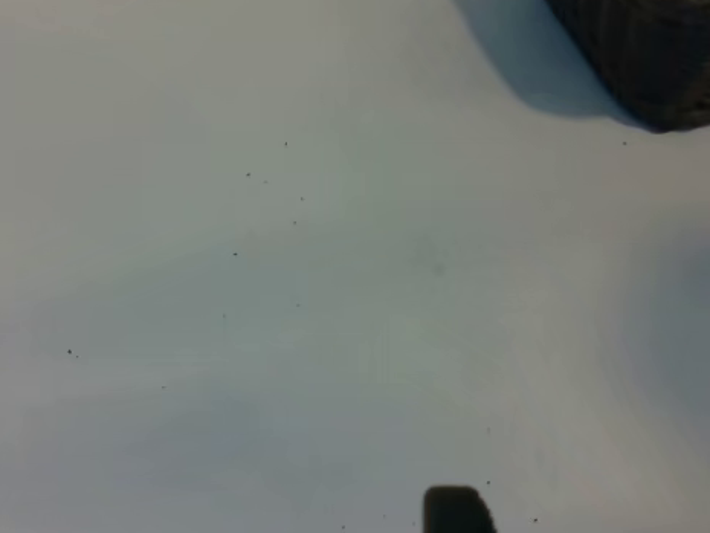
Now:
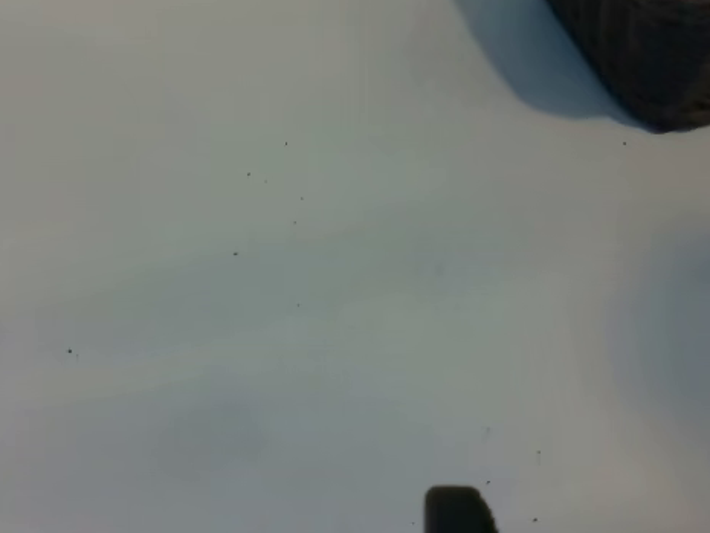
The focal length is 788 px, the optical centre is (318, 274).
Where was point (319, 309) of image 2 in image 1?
[319, 309]
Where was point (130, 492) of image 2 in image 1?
[129, 493]
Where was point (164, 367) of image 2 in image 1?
[163, 367]
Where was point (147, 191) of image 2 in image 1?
[146, 191]
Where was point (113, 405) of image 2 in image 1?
[113, 406]
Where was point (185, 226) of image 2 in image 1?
[184, 227]
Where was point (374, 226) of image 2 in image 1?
[374, 226]
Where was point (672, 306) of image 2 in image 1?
[672, 306]
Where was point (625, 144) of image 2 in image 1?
[625, 144]
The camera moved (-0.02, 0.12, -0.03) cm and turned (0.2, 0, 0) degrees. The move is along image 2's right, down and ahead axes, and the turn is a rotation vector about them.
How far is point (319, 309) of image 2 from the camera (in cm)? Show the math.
Match in image 1: (319, 309)
Lens distortion: small
Without the rotation = (319, 309) rotated by (-0.2, 0, 0) degrees = (319, 312)
Disparity in y = 312 - 309 = 3 px, too small to triangulate
Depth: about 32.8 cm
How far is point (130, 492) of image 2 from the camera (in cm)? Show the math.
Match in image 1: (129, 493)
Lens distortion: small
Without the rotation = (129, 493) rotated by (-0.2, 0, 0) degrees = (129, 496)
Disparity in y = 496 - 492 = 4 px, too small to triangulate
Depth: about 29.1 cm
